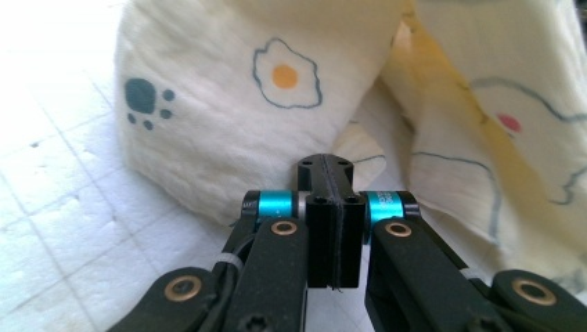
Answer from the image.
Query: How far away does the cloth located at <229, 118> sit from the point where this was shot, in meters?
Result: 0.089
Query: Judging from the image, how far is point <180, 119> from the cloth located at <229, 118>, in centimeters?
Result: 1.4
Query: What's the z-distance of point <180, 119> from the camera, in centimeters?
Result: 8.4
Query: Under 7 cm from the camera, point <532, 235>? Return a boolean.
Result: false
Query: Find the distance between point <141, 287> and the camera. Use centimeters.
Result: 9.1
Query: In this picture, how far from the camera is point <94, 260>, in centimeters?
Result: 9.0
